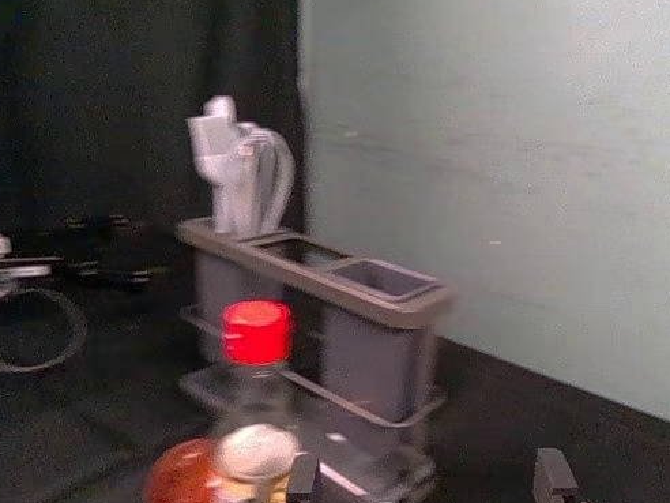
1. Not the length, the width: how wide is the red cap?
(a) 47 mm (b) 32 mm
b
2. Give the depth of the red cap relative to the camera.
(a) 157 mm (b) 254 mm
b
